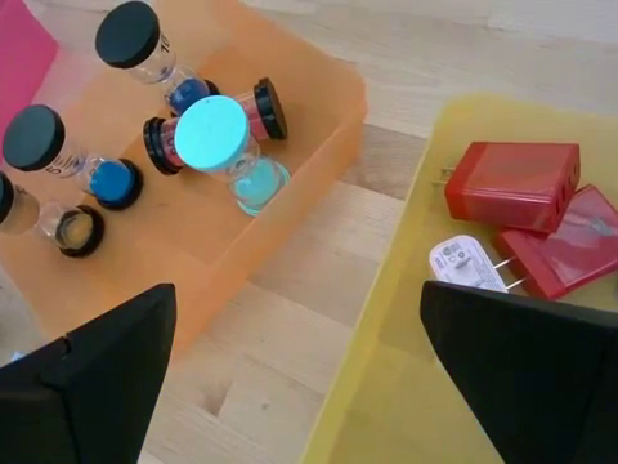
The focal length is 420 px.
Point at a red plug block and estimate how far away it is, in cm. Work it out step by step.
Position in the image: (514, 181)
Opposite edges: (506, 226), (517, 143)
Span in pixels = sqrt((517 - 506)^2 + (226 - 143)^2) = 84 px
Real span ≈ 4.5 cm
Depth = focal length * real span / span in pixels = 420 * 4.5 / 84 = 22.5 cm
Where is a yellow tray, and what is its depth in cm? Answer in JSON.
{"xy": [397, 418], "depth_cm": 25.3}
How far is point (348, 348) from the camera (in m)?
0.273
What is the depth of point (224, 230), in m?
0.324
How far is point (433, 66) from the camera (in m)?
0.303
